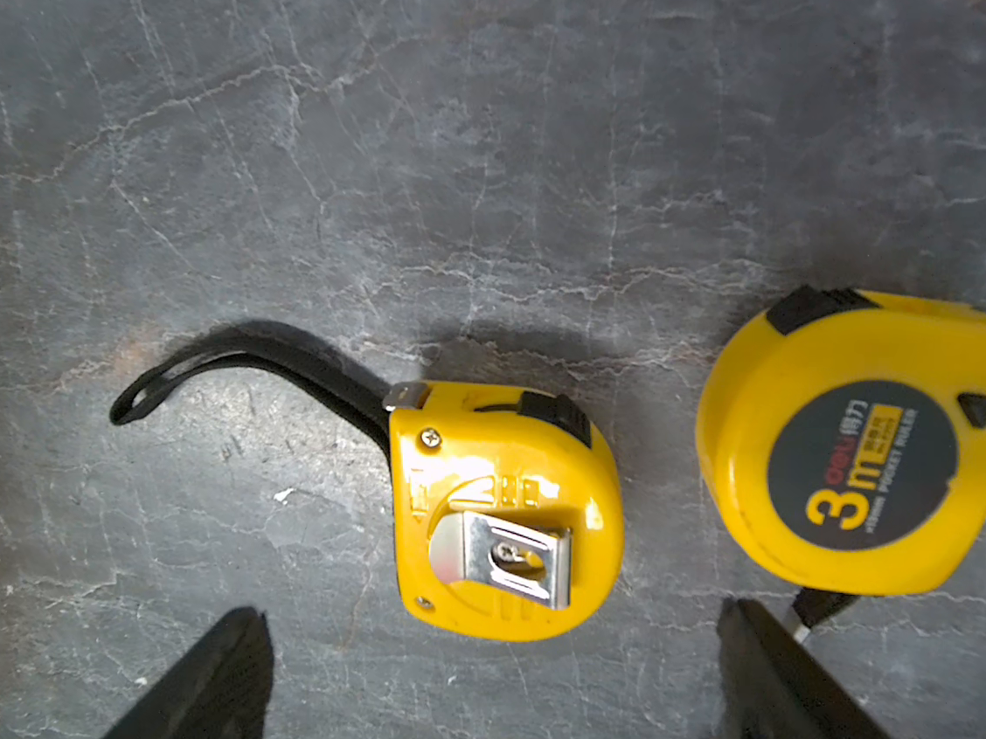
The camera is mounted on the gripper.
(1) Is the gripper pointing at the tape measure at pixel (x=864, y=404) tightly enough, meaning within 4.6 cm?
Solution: no
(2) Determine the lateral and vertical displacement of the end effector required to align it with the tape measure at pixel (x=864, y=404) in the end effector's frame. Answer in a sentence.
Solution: It's 7.1 cm right and 2.5 cm up.
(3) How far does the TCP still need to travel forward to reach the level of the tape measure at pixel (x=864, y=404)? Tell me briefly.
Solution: 3.2 cm in the pointing direction.
